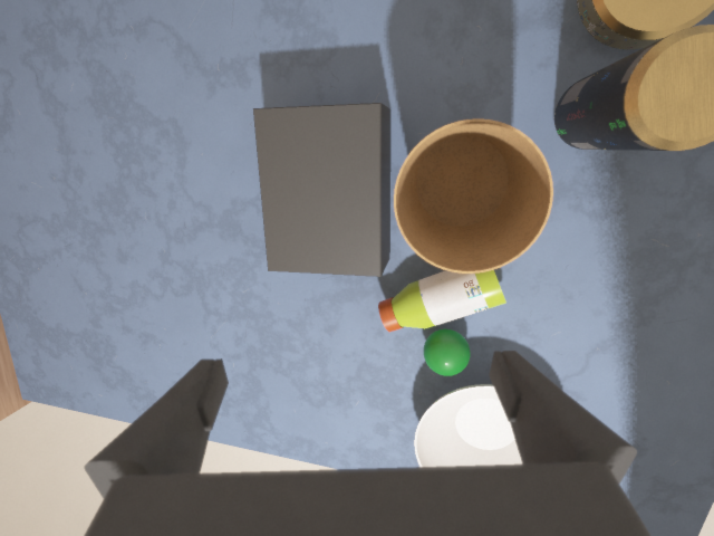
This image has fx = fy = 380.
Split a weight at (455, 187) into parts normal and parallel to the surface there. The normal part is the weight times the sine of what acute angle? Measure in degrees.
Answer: approximately 90 degrees
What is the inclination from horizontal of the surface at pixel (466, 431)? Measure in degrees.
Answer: approximately 0 degrees
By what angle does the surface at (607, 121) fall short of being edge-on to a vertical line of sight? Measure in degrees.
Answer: approximately 0 degrees
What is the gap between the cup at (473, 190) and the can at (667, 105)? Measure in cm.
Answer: approximately 4 cm
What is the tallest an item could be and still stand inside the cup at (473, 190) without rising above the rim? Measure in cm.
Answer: approximately 12 cm
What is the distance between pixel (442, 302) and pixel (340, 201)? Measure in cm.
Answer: approximately 12 cm
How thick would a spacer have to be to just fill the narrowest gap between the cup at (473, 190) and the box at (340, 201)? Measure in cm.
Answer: approximately 2 cm
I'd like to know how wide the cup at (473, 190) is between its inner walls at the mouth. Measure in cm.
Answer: approximately 8 cm
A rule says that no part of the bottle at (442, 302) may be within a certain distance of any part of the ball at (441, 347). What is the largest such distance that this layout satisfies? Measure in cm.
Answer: approximately 1 cm
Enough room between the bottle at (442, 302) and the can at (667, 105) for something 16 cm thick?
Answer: no
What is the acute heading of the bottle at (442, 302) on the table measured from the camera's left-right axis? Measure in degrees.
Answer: approximately 25 degrees
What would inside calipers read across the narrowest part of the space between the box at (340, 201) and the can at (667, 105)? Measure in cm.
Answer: approximately 13 cm
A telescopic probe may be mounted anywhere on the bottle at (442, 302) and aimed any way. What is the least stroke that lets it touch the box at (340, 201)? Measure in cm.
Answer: approximately 3 cm
